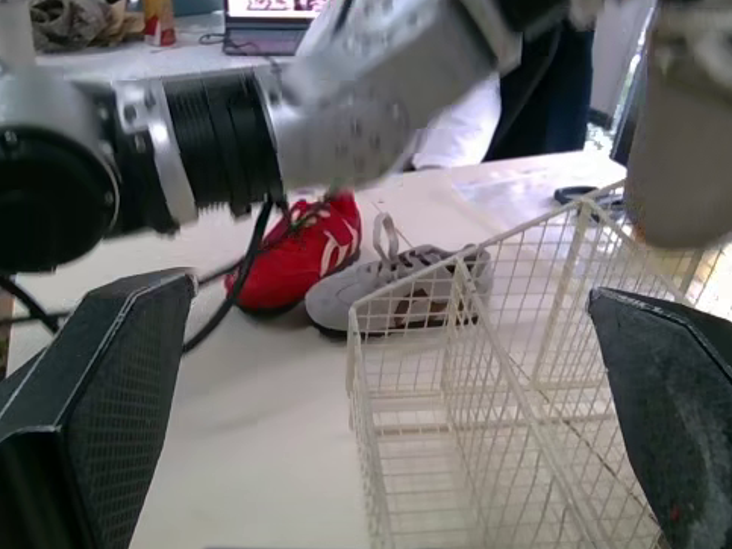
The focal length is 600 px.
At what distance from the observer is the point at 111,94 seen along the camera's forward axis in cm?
24.8

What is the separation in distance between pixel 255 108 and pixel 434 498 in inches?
9.94

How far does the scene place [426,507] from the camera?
359 mm

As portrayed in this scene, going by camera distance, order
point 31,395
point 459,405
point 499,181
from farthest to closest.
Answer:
point 499,181
point 459,405
point 31,395

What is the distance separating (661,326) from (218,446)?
35.7cm

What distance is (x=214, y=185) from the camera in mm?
259

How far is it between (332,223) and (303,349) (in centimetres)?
13.0

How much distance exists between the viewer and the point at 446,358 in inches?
16.34

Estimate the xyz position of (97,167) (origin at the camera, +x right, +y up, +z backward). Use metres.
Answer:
(-0.104, 0.041, -0.226)

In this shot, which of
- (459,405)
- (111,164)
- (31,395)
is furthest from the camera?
(459,405)

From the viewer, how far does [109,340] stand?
69mm

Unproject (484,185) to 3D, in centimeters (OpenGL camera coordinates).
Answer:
(14.5, 11.0, -73.3)

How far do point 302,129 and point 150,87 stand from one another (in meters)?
0.067

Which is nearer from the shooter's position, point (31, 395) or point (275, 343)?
point (31, 395)

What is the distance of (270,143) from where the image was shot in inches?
10.13

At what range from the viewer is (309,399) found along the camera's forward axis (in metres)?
0.433

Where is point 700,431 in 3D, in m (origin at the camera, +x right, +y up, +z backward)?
(0.041, -0.019, -0.072)

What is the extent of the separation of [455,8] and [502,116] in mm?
745

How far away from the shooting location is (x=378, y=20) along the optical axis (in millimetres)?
247

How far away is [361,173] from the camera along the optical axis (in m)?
0.276

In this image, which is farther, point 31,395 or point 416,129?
point 416,129

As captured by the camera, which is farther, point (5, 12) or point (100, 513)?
point (5, 12)
